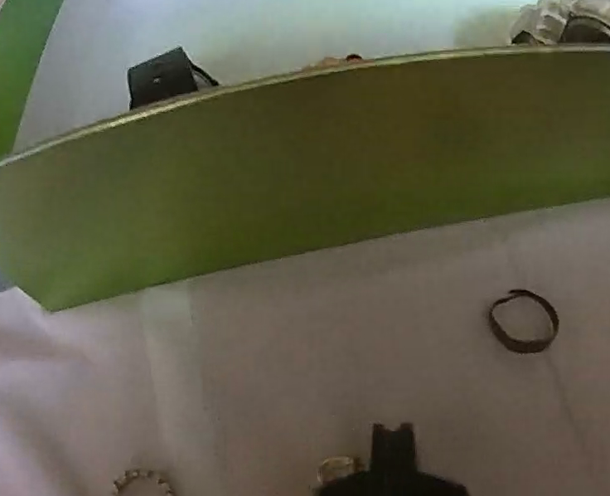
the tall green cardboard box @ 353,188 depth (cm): 13.7
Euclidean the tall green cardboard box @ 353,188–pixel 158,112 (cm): 5.7
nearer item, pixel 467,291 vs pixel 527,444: pixel 527,444
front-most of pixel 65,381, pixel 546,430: pixel 546,430
